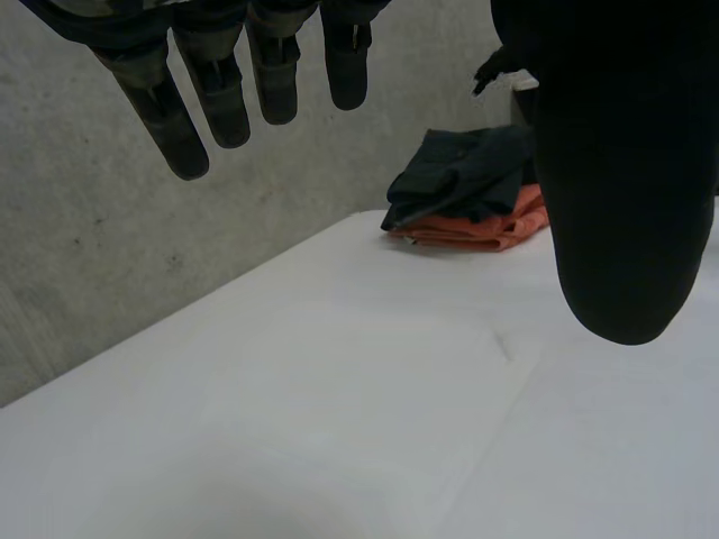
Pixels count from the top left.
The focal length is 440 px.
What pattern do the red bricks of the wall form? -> The wall is not made of red bricks; it is a plain grey surface that resembles concrete.
whats closer to the camera the spot at pixel column 338, row 314 or the spot at pixel column 356, row 501 -> spot at pixel column 356, row 501
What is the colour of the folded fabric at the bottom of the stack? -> The folded fabric at the bottom of the stack is orange-red.
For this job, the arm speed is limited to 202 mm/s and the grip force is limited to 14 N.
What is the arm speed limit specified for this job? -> 202 mm/s
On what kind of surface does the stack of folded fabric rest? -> The stack rests on a smooth, white, flat surface resembling a tabletop.
